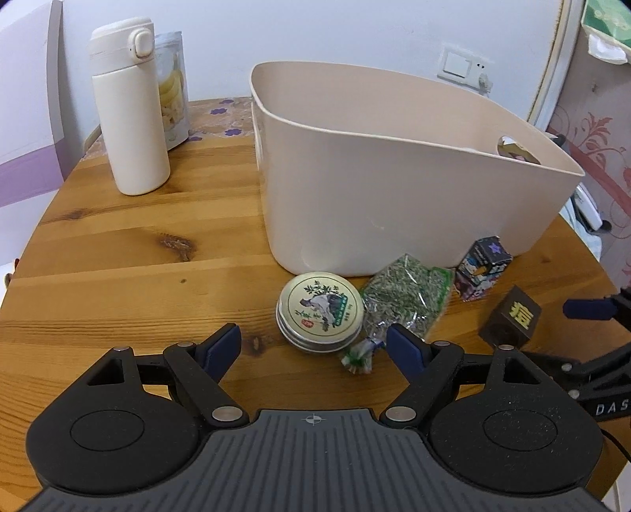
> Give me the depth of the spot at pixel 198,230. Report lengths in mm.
236 mm
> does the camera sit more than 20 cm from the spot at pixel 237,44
Yes
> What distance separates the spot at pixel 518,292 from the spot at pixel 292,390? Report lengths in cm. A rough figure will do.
18 cm
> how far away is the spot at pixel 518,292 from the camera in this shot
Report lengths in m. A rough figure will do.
0.18 m
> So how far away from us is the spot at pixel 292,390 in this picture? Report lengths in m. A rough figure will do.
0.16 m
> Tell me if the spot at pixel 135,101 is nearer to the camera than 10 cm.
No
